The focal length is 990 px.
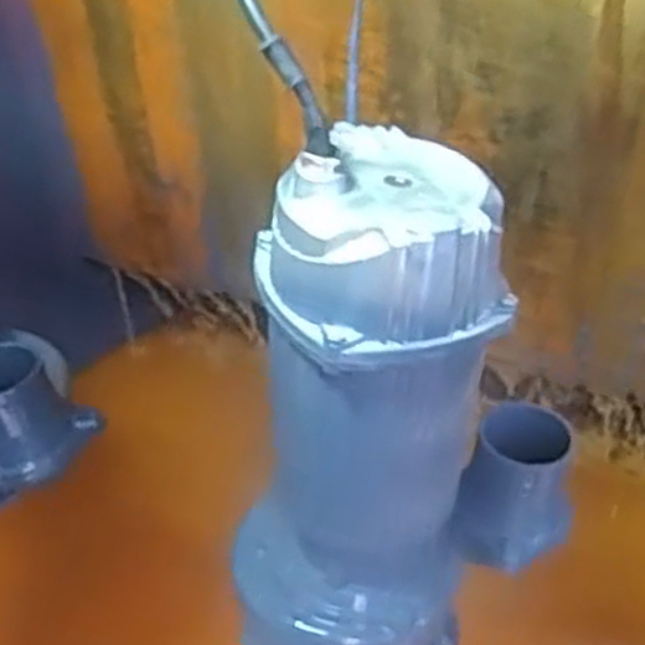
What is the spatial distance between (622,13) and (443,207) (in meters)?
0.782

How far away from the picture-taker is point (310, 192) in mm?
503

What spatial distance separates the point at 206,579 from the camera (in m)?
1.489

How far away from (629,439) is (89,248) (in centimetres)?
96.9

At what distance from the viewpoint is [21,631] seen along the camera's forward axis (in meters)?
1.442

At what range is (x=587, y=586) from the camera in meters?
1.343

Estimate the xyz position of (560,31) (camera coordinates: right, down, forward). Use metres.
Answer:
(0.288, -0.344, 1.213)

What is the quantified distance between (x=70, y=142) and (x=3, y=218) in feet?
0.577

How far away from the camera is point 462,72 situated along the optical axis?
1.300 m

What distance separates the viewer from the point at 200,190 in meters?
1.628

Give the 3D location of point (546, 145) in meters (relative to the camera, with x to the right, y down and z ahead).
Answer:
(0.290, -0.223, 1.281)

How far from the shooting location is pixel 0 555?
1590mm

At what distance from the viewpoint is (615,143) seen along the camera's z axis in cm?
122.8

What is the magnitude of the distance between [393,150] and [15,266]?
128.4cm

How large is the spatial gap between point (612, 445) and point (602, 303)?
1.267 feet

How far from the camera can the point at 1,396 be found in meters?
0.750

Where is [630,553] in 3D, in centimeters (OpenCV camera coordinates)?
(45.7, 34.3, 140.5)
